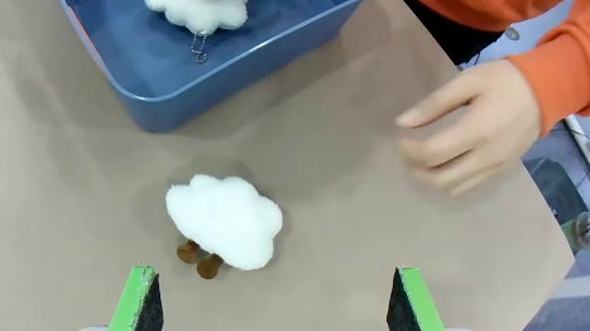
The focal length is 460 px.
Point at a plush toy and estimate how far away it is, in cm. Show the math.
Location: (230, 225)
Edges: (180, 231), (281, 211)
Apparent size = sqrt((281 - 180)**2 + (231 - 211)**2) = 103 px
Real size ~ 8.9 cm
Depth = focal length * real size / apparent size = 460 * 8.9 / 103 = 39.7 cm
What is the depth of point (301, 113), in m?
0.466
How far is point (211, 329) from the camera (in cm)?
39.4
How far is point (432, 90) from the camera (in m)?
0.503
